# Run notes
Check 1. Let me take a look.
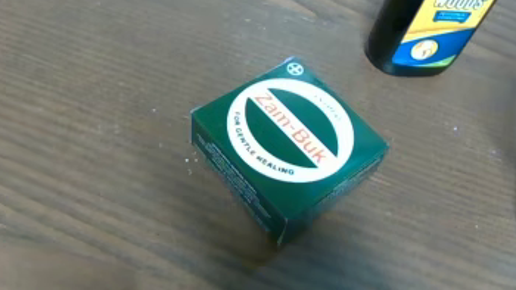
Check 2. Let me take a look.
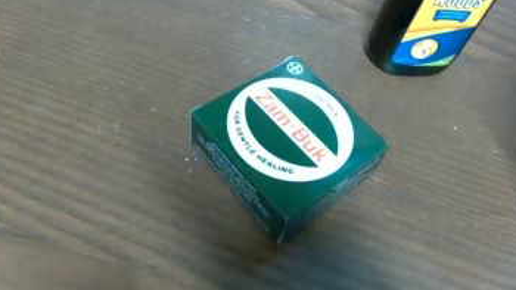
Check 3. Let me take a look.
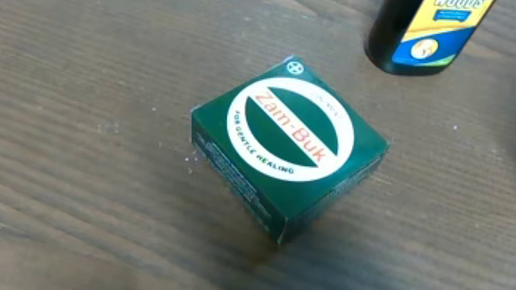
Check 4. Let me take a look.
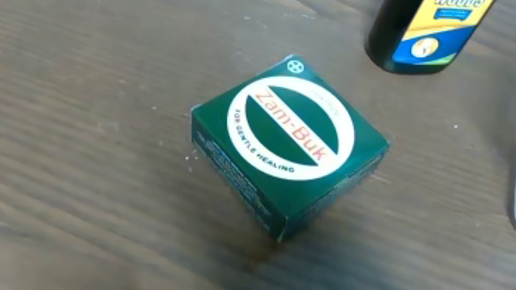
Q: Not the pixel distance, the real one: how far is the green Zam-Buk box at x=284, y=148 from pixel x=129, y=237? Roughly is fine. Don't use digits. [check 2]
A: eight centimetres
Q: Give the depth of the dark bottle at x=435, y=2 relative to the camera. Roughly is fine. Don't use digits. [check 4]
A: twenty-four centimetres
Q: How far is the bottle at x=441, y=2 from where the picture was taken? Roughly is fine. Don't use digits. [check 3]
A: twenty-four centimetres
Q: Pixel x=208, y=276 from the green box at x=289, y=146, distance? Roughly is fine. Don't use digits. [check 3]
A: six centimetres
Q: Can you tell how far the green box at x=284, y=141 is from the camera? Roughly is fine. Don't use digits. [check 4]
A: twenty-one centimetres
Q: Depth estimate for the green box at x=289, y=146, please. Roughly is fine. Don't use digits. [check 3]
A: twenty-one centimetres
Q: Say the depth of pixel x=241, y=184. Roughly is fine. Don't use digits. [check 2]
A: twenty centimetres
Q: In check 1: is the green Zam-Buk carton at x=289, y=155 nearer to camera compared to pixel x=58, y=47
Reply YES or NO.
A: YES
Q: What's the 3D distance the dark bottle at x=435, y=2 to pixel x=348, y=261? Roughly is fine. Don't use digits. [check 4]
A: thirteen centimetres
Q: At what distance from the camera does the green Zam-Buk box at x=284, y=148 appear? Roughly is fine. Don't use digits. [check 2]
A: twenty centimetres
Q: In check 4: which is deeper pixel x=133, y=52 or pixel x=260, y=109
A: pixel x=133, y=52
